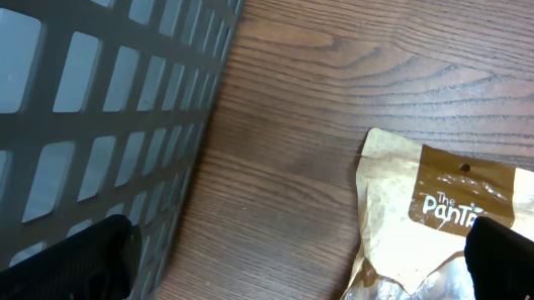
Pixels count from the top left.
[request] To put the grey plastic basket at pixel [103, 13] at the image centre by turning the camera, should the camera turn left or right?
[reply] Left.
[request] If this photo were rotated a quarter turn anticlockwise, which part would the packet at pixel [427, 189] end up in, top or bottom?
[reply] Top.
